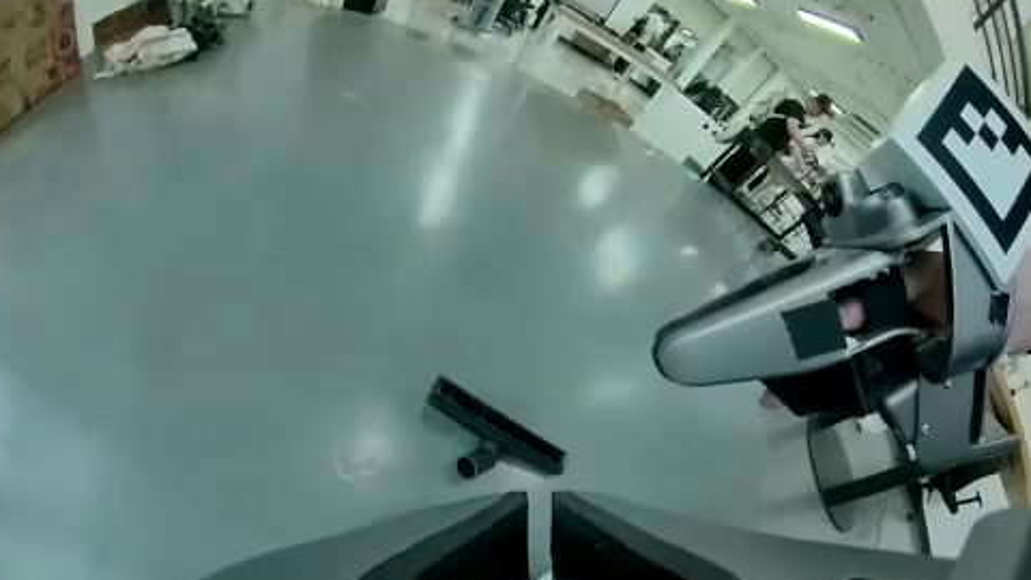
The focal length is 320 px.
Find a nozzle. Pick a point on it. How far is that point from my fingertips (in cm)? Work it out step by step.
Where the fingertips would meet: pixel (557, 485), depth ≈ 11.0 cm
Nozzle: pixel (497, 426), depth ≈ 49.9 cm
Forward = object depth - fingertip depth = 49.9 - 11.0 = 38.9 cm
Right of the fingertips ≈ -6.8 cm
Down from the fingertips ≈ 8.9 cm
Distance = √(forward² + right² + down²) = √(38.9² + (-6.8)² + 8.9²) = 40.5 cm
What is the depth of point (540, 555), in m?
0.45
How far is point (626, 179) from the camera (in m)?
1.41
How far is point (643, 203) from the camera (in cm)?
134.7
